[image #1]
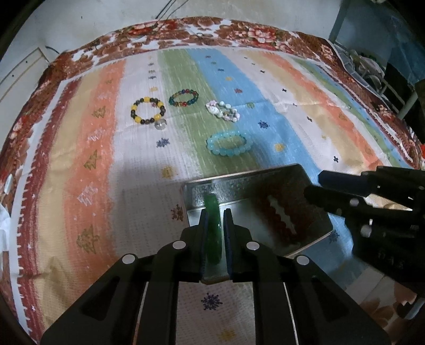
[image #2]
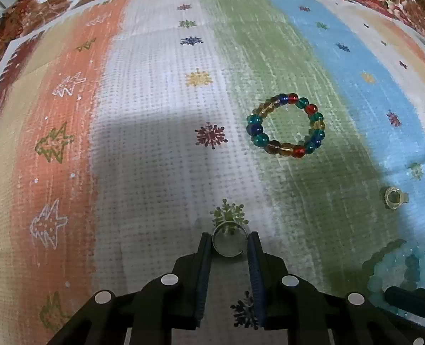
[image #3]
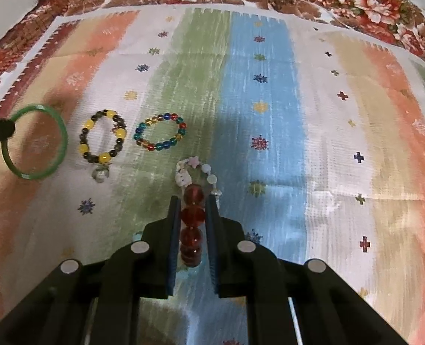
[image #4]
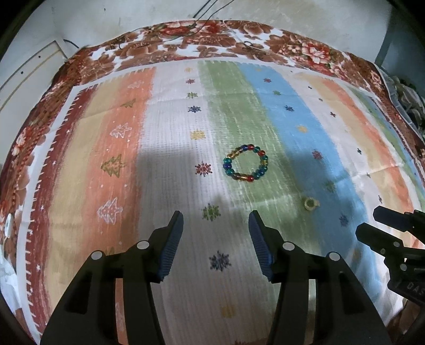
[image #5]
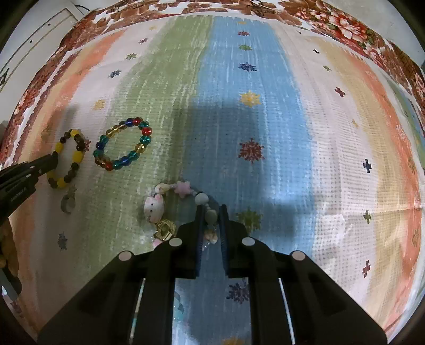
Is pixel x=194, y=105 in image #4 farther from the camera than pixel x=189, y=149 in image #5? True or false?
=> True.
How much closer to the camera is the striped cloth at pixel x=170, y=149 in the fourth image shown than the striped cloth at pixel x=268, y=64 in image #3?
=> 0.116 m.
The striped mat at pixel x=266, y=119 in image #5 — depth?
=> 0.145 m.
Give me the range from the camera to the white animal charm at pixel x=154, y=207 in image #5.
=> 0.121 m.
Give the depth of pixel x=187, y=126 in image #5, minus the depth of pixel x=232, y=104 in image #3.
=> -0.159 m.
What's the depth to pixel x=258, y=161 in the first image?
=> 0.253 m.
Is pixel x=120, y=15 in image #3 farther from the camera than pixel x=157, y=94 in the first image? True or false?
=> True.
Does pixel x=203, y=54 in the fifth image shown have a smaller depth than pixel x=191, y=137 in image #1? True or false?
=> True.
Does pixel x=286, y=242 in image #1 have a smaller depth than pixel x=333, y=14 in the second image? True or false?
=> True.
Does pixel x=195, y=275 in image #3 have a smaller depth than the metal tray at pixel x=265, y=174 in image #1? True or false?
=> False.
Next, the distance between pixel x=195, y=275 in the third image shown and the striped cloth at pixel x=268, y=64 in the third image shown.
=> 0.329 m.
